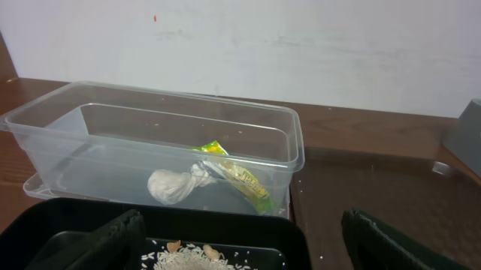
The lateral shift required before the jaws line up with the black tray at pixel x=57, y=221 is 19.5 centimeters to the left.
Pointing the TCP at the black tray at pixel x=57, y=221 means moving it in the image down.
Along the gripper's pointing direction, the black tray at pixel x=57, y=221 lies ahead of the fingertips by 11.8 centimeters.
